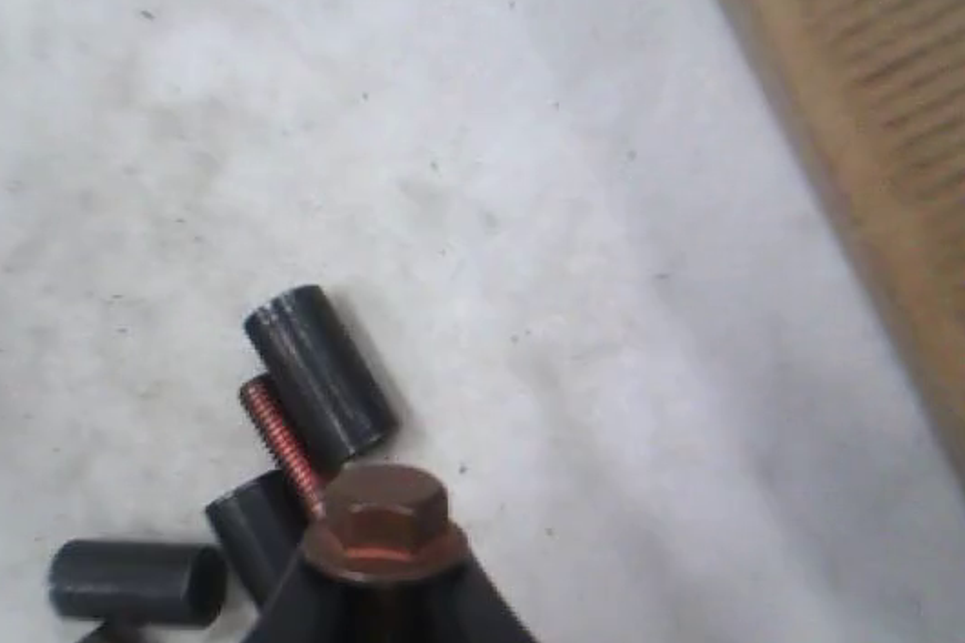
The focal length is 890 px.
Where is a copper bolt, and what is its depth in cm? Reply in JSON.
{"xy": [381, 514], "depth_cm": 10.2}
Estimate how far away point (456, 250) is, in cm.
20.7
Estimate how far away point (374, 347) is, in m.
0.21
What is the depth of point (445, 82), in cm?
20.2
